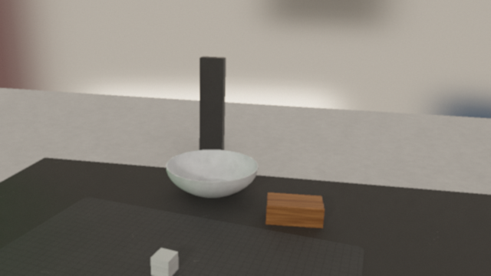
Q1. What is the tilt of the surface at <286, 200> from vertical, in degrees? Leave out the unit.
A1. 90

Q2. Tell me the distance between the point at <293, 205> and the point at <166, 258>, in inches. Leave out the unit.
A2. 7.8

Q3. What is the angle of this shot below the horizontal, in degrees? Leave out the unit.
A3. 17

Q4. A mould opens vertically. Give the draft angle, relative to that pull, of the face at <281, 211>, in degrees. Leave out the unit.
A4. 0

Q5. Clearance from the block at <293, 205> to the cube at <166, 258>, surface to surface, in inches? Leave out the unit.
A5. 6.0

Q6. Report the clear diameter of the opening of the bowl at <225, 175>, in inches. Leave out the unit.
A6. 5.7

